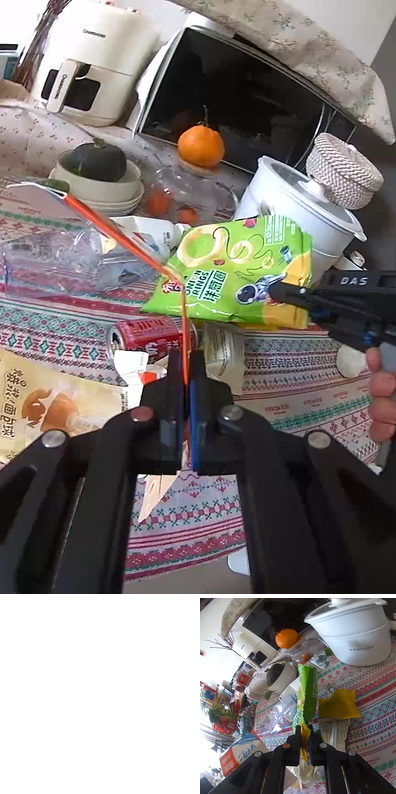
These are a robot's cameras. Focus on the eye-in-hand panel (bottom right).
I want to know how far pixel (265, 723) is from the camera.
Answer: 322 millimetres
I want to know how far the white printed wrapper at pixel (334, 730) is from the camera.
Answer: 177 millimetres
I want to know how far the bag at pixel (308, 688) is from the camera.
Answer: 104 millimetres
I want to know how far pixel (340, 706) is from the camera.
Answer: 165 millimetres
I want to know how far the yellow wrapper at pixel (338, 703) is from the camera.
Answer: 169 millimetres
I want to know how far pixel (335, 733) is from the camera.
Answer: 173 millimetres
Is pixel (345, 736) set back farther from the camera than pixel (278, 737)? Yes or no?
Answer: no
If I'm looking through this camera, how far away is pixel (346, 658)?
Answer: 208 millimetres
